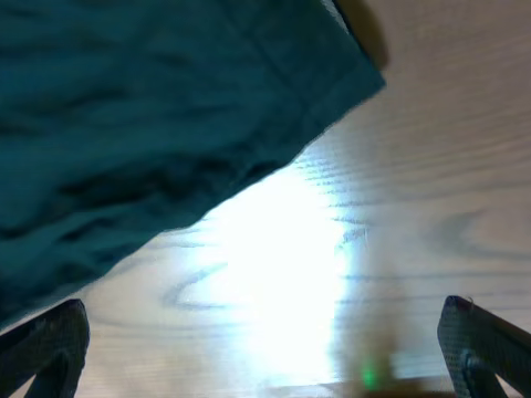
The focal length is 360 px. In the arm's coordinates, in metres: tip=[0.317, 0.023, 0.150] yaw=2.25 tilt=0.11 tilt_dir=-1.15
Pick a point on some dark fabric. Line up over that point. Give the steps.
Dark fabric: pixel (106, 111)
Where the gripper would land: (287, 158)
Gap right in the picture ≈ -0.126 m
Gap up in the picture ≈ 0.027 m
Picture right, in the arm's axes = (cos(yaw), sin(yaw)) = (cos(2.25), sin(2.25)) = (-0.628, 0.778)
Picture up, in the arm's axes = (-sin(yaw), cos(yaw)) = (-0.778, -0.628)
Move = gap right · picture right + gap up · picture up = -0.126 · (-0.628, 0.778) + 0.027 · (-0.778, -0.628) = (0.058, -0.115) m
Goal = tip + move = (0.317, 0.023) + (0.058, -0.115) = (0.375, -0.092) m
Distance to move = √(0.058² + (-0.115)²) = 0.129 m
Lined up to begin with (within 0.02 m)? 0.129 ≥ 0.02, so no
